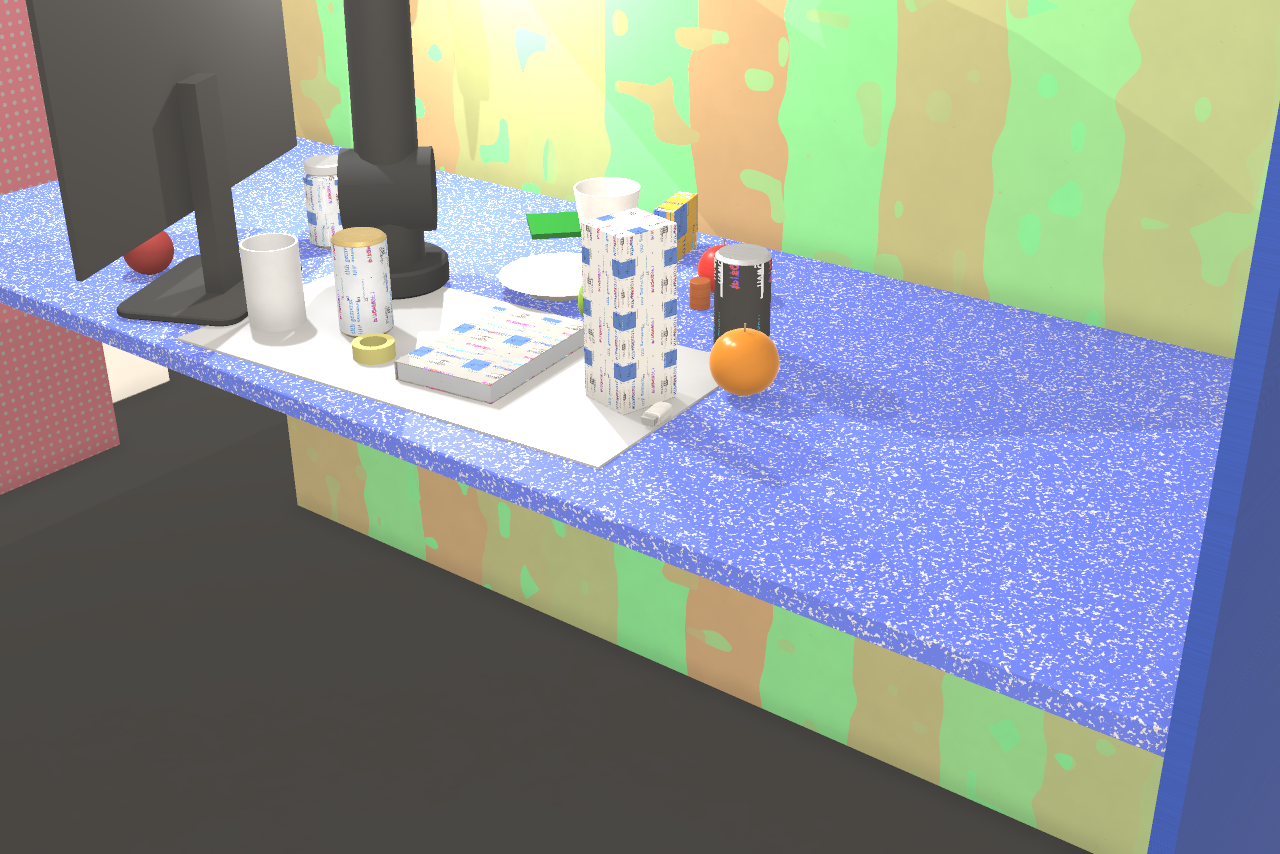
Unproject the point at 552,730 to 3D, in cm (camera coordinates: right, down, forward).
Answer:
(-13.9, 48.1, 242.3)

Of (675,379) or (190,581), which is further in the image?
(190,581)

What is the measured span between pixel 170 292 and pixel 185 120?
0.23 metres

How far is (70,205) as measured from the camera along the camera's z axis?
1.66 meters

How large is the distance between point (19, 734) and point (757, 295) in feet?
4.77

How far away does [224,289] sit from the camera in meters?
1.96

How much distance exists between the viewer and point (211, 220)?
6.290 ft

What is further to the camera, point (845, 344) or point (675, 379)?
point (845, 344)

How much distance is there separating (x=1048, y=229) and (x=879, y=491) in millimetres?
546

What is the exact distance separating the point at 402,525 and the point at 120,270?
3.110 feet

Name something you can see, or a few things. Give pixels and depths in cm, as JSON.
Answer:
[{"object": "ball", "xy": [151, 255], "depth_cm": 202.4}]

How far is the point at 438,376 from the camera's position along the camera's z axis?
1.70 metres

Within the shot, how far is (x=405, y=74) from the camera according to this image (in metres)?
1.91

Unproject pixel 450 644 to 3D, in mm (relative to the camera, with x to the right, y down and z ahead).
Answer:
(-328, 376, 2642)

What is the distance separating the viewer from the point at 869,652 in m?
2.29

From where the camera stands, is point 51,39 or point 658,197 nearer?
point 51,39

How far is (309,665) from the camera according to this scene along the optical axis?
8.496 feet

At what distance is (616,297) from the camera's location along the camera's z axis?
1595 mm
